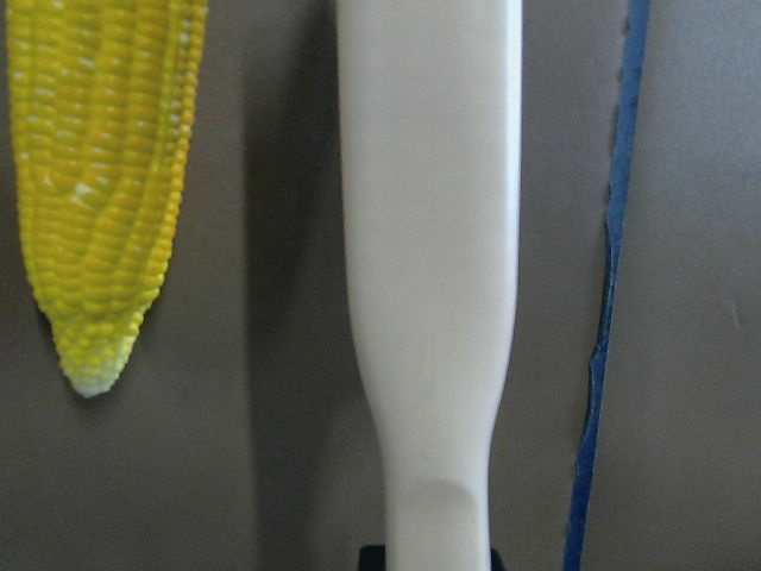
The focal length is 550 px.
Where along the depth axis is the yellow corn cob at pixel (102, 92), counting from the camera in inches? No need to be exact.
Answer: 6
